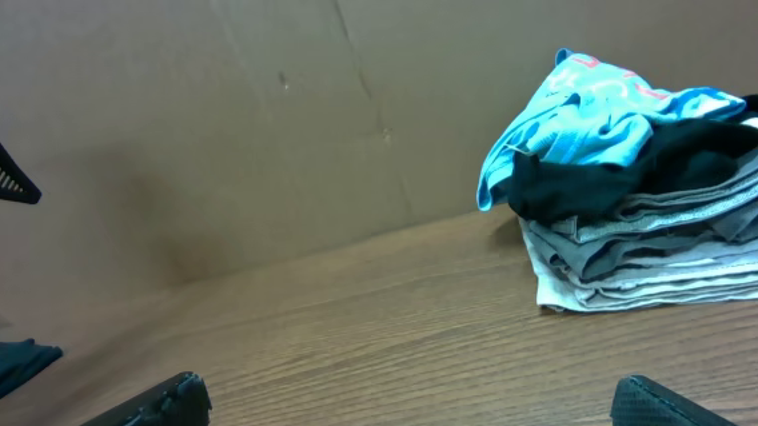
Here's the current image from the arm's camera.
> how far the black garment at pixel [694, 147] from gripper fingers
A rough figure will do.
35 centimeters.
> Give me the range from the camera to the light blue T-shirt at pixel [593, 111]. A rough figure will do.
36 centimeters.
> Horizontal and vertical move so the jaws point at the light blue T-shirt? A rough figure will do.
Right 15 centimeters, up 2 centimeters.
